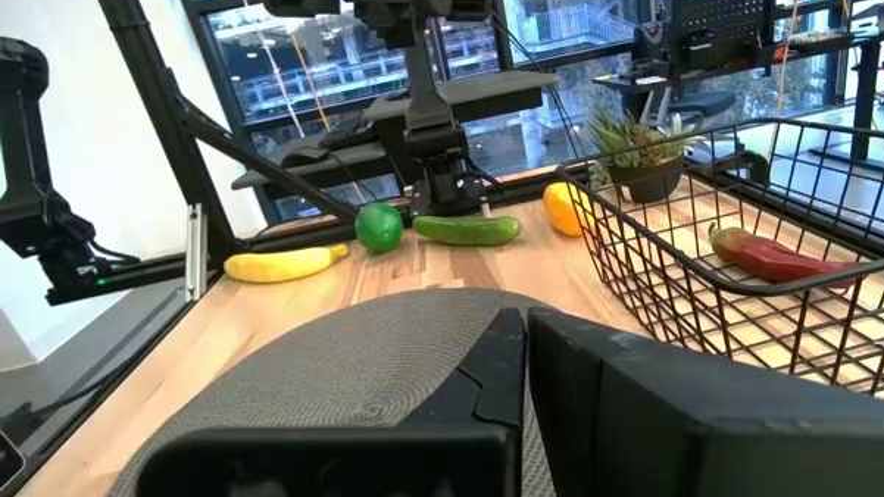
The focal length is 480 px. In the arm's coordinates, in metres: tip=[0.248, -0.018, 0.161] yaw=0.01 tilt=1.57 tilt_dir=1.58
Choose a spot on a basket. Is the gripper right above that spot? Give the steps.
Basket: pixel (780, 315)
Going straight down, the gripper lands: below the image
Error right in the image: about 0.200 m
Error up in the image: about 0.237 m
Image right, in the arm's axes = (cos(yaw), sin(yaw)) = (cos(0.01), sin(0.01)) = (1.000, 0.010)
Image up, in the arm's axes = (-sin(yaw), cos(yaw)) = (-0.010, 1.000)
Move = error right * image right + error up * image up = 0.200 * (1.000, 0.010) + 0.237 * (-0.010, 1.000) = (0.198, 0.239) m
New position = tip + move = (0.248, -0.018) + (0.198, 0.239) = (0.446, 0.221) m
Distance to move = sqrt(0.198^2 + 0.239^2) = 0.310 m
Lined up (within 0.02 m)? 0.310 >= 0.02, so no
